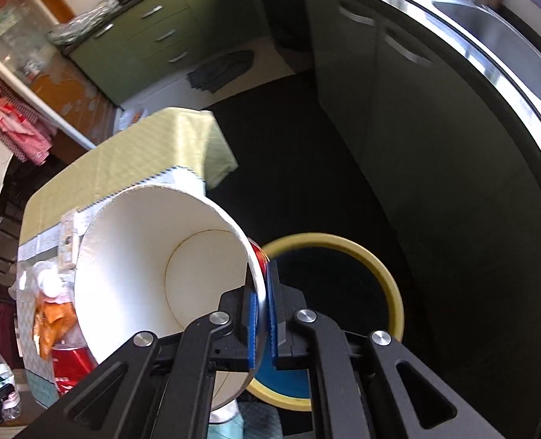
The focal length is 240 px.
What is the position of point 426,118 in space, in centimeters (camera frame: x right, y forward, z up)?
(33.3, 39.6, 20.8)

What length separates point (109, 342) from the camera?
12.3cm

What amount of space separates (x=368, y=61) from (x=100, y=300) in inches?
27.76

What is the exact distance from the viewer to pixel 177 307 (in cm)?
17.2

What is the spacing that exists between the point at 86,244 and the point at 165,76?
1883mm

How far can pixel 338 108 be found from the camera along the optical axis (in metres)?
0.887

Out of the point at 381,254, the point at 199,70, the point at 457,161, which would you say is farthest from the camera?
the point at 199,70

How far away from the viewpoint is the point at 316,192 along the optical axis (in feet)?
3.188

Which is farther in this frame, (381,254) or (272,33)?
(272,33)

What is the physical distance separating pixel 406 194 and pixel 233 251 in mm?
654

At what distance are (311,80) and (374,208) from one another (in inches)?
27.34

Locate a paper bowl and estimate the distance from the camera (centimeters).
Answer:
[134, 267], 15.8 centimeters

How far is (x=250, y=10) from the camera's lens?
47.59 inches

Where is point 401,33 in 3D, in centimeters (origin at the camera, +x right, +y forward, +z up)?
(26.5, 31.1, 36.0)

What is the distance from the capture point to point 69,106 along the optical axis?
38.37 inches

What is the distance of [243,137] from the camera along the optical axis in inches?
45.75

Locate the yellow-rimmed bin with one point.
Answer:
[381, 271]

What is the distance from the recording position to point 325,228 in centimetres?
91.9
